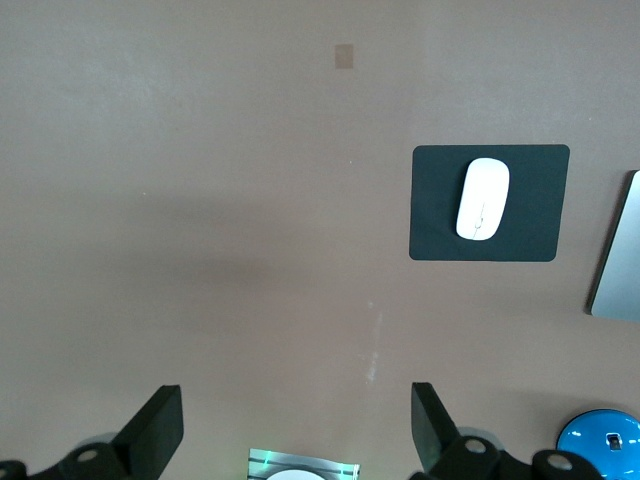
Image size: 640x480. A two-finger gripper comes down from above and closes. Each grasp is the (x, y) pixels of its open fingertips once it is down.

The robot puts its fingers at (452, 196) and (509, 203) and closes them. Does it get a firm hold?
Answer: Yes

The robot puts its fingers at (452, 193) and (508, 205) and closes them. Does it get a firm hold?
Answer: Yes

